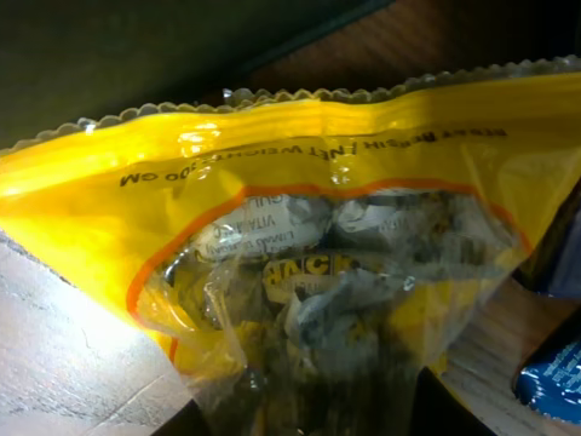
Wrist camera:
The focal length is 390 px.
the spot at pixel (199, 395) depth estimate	0.063 m
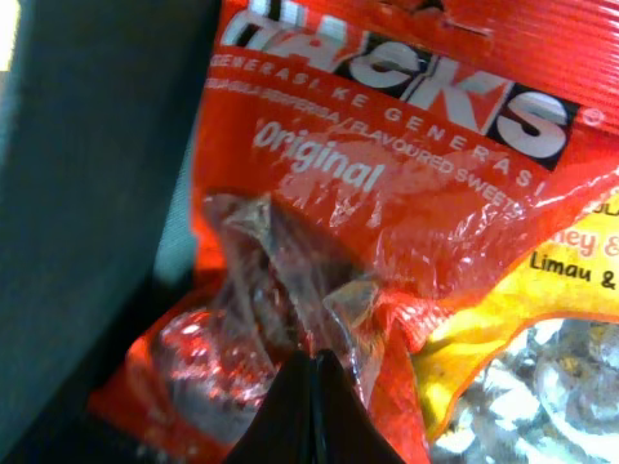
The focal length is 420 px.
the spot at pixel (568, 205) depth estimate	0.099 m
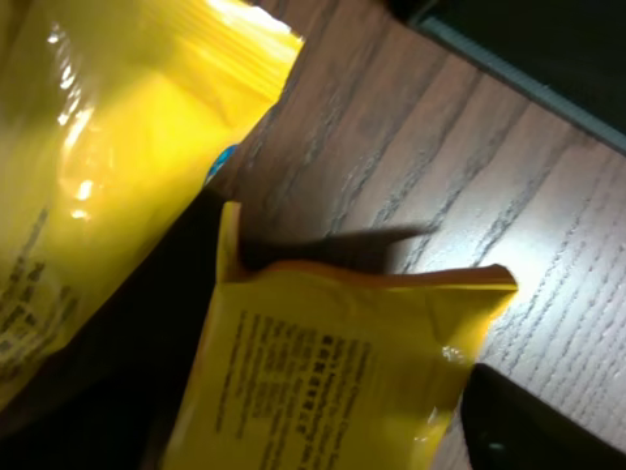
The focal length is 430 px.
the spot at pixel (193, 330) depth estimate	0.097 m
